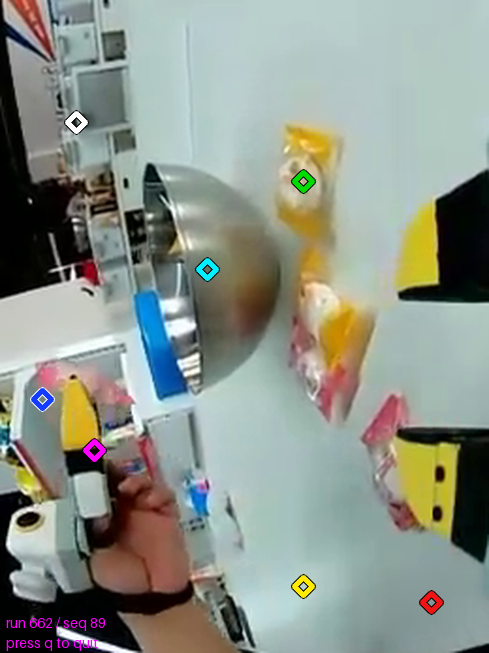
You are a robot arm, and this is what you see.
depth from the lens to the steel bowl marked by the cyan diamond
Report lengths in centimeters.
The camera is 24.8 centimetres from the steel bowl marked by the cyan diamond.
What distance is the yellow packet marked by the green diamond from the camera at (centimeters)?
Roughly 22.9 centimetres from the viewpoint.
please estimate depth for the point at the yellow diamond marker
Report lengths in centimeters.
It's 43.7 centimetres away.
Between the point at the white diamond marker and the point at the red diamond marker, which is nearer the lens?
That would be the point at the red diamond marker.
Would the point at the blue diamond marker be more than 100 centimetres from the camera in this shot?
Yep
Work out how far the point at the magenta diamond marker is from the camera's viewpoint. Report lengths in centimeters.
Maybe 24.6 centimetres.
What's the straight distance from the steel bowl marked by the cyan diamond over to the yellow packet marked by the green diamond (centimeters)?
The distance is about 8.2 centimetres.
